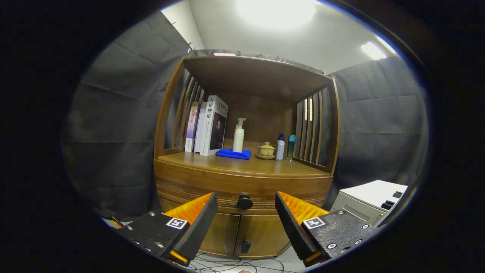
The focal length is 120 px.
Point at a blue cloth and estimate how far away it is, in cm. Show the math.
Location: (226, 152)
Edge pixels: (216, 153), (250, 154)
Size in the image = √((250 − 216)² + (154 − 153)²) = 34 px
Real size ≈ 13.2 cm
Distance = focal length × real size ÷ size in the image = 120 × 13.2 ÷ 34 = 46.6 cm
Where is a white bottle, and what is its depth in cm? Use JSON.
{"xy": [240, 131], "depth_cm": 53.0}
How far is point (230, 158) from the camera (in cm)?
46.2
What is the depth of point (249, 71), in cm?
38.0
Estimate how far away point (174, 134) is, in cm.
37.6
